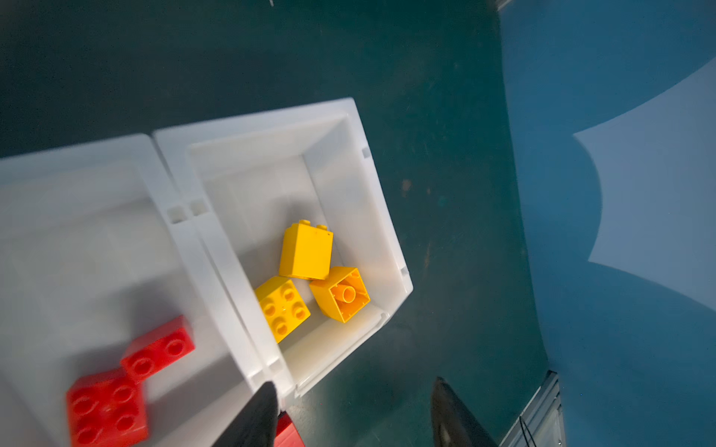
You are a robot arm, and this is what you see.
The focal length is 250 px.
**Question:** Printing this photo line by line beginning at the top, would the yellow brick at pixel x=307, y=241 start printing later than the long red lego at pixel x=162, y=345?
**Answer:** No.

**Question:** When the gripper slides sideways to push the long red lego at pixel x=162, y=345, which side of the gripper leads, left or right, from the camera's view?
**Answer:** Left.

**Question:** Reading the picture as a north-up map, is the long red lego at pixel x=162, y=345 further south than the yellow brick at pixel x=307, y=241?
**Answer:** Yes.

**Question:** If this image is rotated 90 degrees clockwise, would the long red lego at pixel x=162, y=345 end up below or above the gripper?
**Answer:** Above.

